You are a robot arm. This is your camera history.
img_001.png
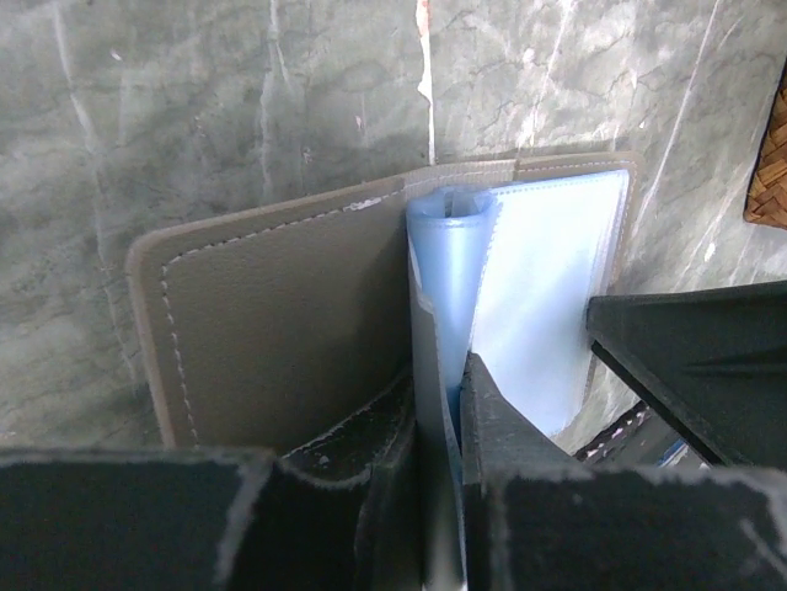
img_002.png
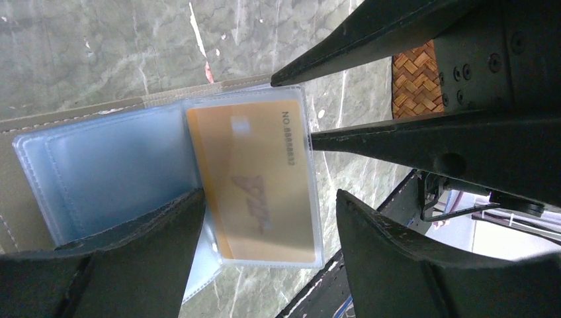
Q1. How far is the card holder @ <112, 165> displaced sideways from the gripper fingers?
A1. Roughly 6.3 cm left for the card holder @ <112, 165>.

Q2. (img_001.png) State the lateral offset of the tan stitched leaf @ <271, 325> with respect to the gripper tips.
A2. About 3.6 cm left.

